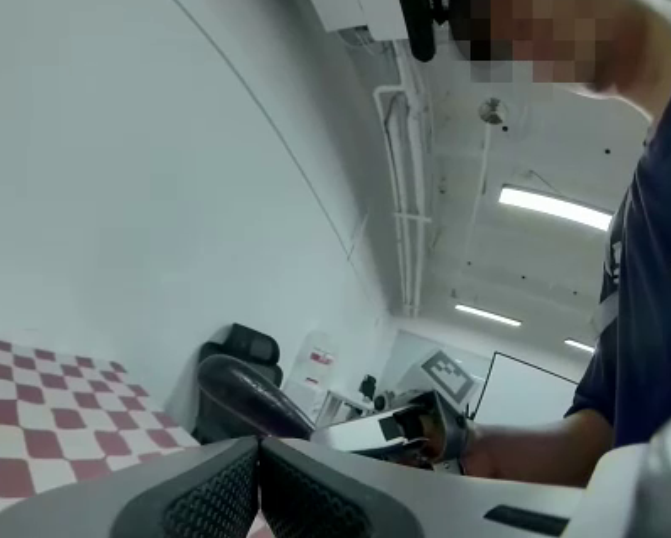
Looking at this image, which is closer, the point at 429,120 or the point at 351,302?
the point at 429,120

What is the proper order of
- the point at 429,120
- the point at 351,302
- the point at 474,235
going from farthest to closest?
1. the point at 474,235
2. the point at 351,302
3. the point at 429,120

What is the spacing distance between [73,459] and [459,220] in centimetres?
413.1

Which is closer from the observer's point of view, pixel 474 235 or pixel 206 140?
pixel 206 140

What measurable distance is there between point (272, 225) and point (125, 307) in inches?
35.32

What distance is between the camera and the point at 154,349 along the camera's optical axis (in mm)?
816

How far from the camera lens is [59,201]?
1.521 ft

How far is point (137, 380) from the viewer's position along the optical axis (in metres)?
0.744

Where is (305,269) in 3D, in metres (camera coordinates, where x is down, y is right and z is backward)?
(-0.002, -0.206, -1.824)

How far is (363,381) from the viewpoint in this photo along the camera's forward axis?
162.15 inches

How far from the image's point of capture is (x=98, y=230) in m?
0.589

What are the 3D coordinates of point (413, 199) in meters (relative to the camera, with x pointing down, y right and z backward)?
(-0.652, 0.747, -2.482)

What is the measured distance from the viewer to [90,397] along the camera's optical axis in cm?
38.3

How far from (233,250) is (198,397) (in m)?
0.791

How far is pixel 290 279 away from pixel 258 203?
57.3 centimetres

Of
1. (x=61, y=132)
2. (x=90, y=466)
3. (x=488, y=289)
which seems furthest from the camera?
(x=488, y=289)

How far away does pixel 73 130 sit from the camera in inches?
18.37

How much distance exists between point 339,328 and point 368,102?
7.273 ft

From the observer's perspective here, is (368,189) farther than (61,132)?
Yes

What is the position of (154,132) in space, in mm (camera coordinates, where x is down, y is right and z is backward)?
(-526, -605, -722)

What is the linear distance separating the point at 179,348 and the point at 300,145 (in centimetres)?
135.1

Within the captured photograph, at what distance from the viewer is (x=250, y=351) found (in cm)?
121.6

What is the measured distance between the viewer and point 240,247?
121.1cm
